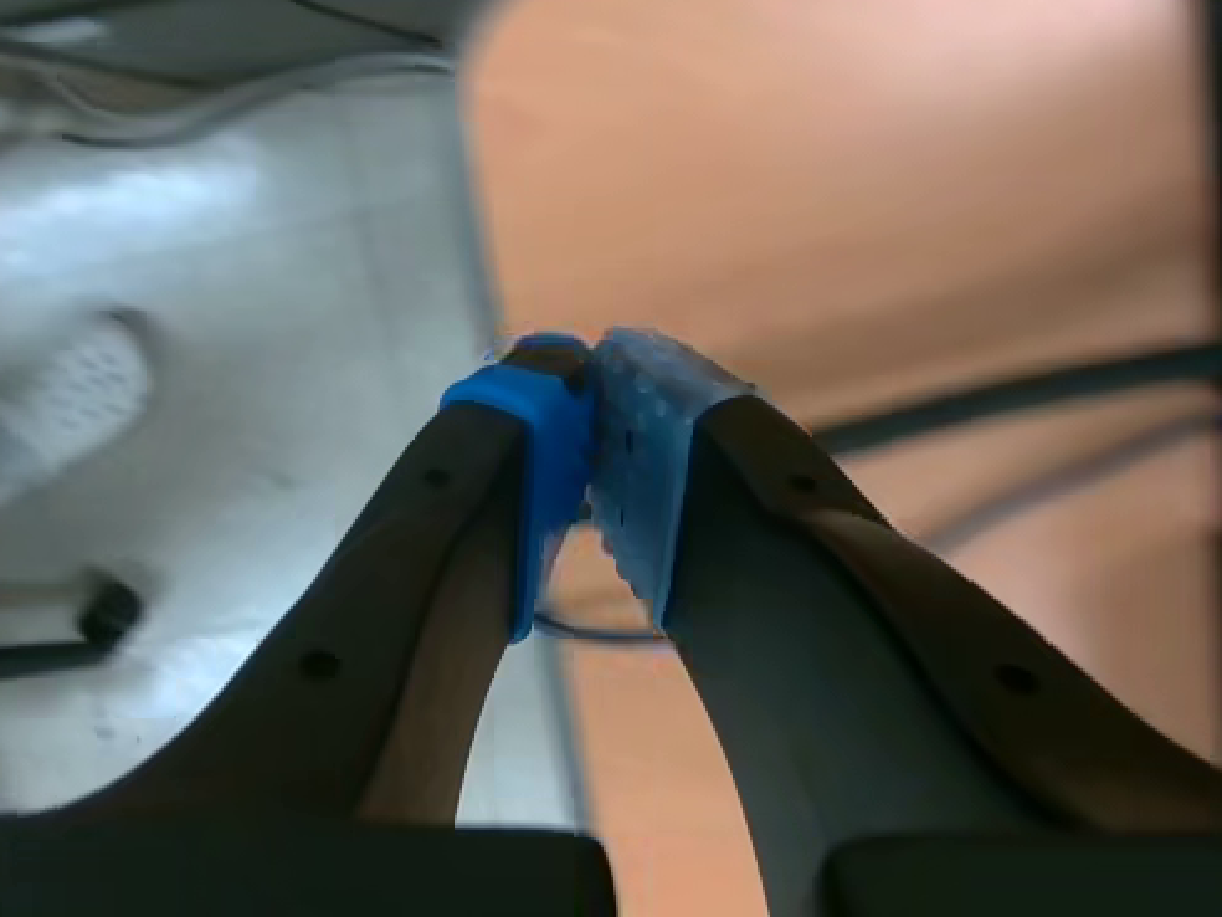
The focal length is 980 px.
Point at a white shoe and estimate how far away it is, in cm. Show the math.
Pixel: (78, 401)
Edges: (27, 373), (90, 453)
Span in pixels = √((90 − 27)² + (453 − 373)²) = 102 px
Physical span ≈ 11.6 cm
Depth = focal length × physical span ÷ span in pixels = 980 × 11.6 ÷ 102 = 111.5 cm
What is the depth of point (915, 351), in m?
0.330
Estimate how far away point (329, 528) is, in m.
1.183
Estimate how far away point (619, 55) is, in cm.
32.0
